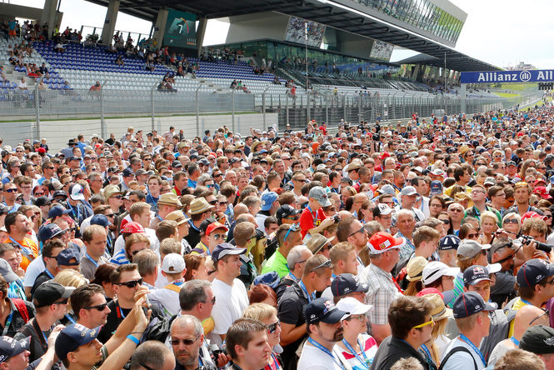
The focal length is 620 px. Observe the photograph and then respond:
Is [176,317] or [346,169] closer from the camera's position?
[176,317]

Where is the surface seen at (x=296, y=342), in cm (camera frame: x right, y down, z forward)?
(14, 121, 479)

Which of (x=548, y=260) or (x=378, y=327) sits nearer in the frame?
(x=378, y=327)

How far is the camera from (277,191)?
33.3 ft

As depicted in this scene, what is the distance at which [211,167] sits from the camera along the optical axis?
1384cm

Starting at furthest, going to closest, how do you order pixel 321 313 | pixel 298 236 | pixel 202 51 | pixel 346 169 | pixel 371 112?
1. pixel 202 51
2. pixel 371 112
3. pixel 346 169
4. pixel 298 236
5. pixel 321 313

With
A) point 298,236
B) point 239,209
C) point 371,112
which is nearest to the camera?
point 298,236

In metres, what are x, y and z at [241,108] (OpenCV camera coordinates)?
(-1.57, -3.33, 26.80)

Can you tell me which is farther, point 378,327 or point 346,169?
point 346,169

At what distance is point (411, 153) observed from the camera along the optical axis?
14862 millimetres

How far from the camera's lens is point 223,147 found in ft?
55.5

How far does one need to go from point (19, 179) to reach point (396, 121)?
103 ft

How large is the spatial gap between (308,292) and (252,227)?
127 cm

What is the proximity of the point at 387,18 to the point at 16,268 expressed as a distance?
60.8 metres

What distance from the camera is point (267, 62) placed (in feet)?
162

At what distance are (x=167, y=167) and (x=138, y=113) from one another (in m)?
10.8

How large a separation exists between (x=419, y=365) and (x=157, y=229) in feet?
12.4

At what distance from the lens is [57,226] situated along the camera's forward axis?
6.44 meters

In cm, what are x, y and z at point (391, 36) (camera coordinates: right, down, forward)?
(1059, -1374, 5732)

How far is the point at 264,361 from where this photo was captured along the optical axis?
3740 millimetres

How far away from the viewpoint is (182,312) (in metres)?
4.42

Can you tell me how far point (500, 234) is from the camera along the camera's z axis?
7.10 m

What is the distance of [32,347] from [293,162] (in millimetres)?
9015
